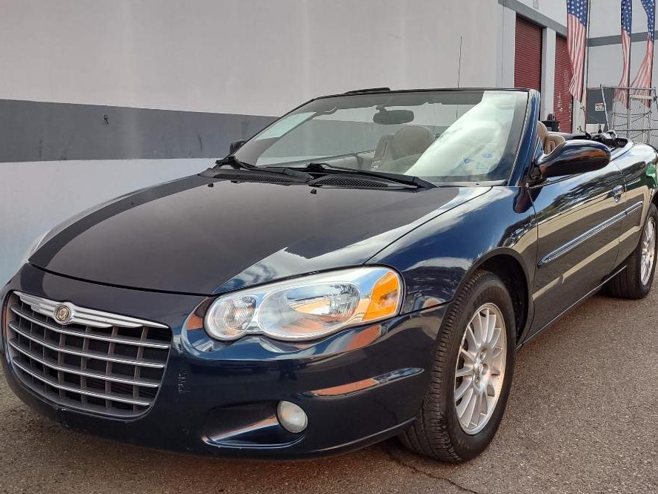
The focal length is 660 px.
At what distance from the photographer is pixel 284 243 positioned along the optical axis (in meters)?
2.22

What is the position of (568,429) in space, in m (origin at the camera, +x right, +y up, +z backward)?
(1.00, -0.76, -2.74)

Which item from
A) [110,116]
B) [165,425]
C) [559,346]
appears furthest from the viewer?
[110,116]

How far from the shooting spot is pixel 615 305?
4.65 m

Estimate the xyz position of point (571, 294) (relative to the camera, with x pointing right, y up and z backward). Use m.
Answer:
(1.25, -0.25, -3.38)

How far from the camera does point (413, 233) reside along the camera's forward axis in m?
2.25

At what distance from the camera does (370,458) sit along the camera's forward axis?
2.47 metres

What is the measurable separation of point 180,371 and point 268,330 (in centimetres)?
28

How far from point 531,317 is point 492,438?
59 centimetres

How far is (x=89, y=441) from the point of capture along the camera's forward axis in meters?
2.62

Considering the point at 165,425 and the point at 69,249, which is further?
the point at 69,249

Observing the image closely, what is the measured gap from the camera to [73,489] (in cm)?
231

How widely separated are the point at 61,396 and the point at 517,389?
206 centimetres

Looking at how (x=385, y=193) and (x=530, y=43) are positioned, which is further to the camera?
(x=530, y=43)

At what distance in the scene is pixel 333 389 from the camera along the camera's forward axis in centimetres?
195

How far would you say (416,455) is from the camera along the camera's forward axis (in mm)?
2447

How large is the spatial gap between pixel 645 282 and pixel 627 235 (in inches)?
31.6

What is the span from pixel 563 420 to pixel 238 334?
1.63m

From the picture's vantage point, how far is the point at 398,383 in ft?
6.77

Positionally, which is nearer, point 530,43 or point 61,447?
point 61,447

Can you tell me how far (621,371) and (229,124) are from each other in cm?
380

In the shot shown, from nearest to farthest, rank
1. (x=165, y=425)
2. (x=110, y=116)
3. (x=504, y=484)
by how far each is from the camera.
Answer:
1. (x=165, y=425)
2. (x=504, y=484)
3. (x=110, y=116)

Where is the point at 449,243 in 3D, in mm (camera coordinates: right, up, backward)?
(422, 12, -2303)
